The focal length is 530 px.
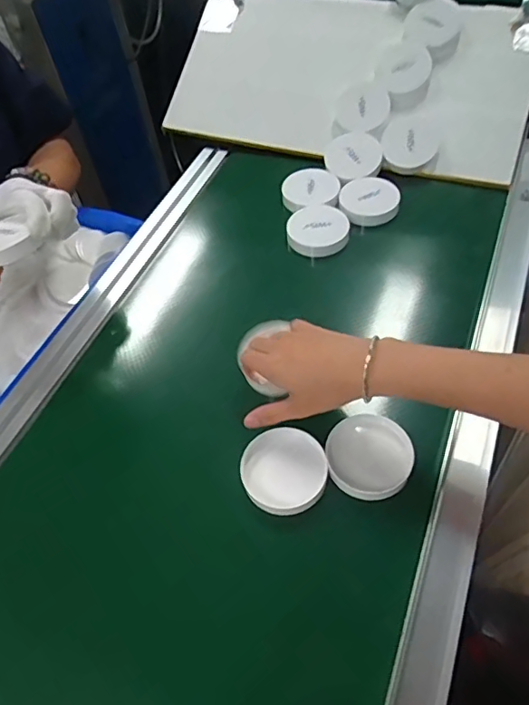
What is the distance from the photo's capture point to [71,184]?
0.835m

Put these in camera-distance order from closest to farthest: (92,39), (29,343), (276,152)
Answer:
(29,343), (276,152), (92,39)

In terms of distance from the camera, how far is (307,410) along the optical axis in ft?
1.554

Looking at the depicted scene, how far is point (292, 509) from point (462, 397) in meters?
0.180

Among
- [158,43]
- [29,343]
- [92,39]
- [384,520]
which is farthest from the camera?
[158,43]

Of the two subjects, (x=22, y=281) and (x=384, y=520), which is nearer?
(x=384, y=520)

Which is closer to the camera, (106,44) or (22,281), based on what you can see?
(22,281)

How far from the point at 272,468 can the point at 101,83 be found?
1.037 meters

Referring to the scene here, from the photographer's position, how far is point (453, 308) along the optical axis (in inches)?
28.56

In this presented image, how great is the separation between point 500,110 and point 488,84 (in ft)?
0.136

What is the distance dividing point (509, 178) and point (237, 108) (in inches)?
22.97

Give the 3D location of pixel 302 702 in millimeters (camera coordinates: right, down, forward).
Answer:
(30, 272, 411)

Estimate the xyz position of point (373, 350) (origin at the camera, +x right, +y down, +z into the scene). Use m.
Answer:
(0.089, -0.002, 0.433)

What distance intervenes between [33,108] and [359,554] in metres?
0.748

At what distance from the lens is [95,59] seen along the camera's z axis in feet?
3.708

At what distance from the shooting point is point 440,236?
0.688 m

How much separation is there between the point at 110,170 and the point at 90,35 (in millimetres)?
270

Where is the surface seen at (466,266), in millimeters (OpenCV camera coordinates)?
(263, -112, 690)

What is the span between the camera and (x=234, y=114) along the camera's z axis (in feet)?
3.498

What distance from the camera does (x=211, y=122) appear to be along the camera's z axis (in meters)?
1.095

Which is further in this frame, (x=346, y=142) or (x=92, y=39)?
(x=92, y=39)

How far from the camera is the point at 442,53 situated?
0.742 m

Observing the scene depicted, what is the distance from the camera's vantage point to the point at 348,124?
0.755 metres
